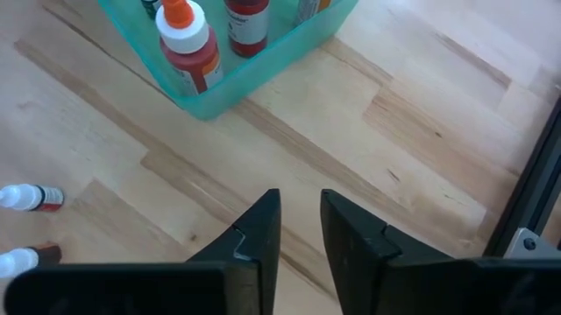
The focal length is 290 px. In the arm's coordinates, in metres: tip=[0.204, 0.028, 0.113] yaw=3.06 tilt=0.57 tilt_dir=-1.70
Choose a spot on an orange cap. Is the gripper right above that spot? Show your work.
Orange cap: at (178, 13)
Going straight down, the gripper lands at: (287, 211)
Error right in the picture ≈ -0.062 m
Error up in the picture ≈ 0.098 m
Picture right, in the arm's axes = (cos(yaw), sin(yaw)) = (cos(3.06), sin(3.06)) = (-0.997, 0.082)
Picture up, in the arm's axes = (-sin(yaw), cos(yaw)) = (-0.082, -0.997)
Move = error right × picture right + error up × picture up = -0.062 × (-0.997, 0.082) + 0.098 × (-0.082, -0.997) = (0.054, -0.103) m
Goal = tip + move = (0.204, 0.028) + (0.054, -0.103) = (0.258, -0.075) m
Distance to move = √(0.054² + (-0.103)²) = 0.116 m
Lined up (within 0.02 m)? 0.116 ≥ 0.02, so no
